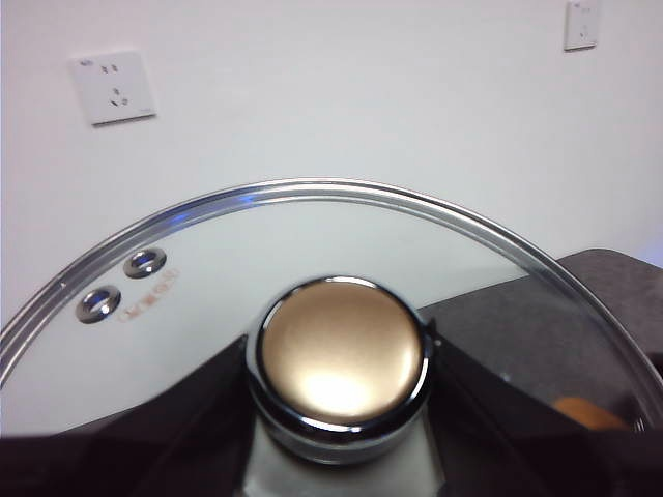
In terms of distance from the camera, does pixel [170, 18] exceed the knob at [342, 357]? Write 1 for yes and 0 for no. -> 1
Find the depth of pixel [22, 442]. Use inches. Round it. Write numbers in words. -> two inches
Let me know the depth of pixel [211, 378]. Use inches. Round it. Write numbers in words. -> four inches
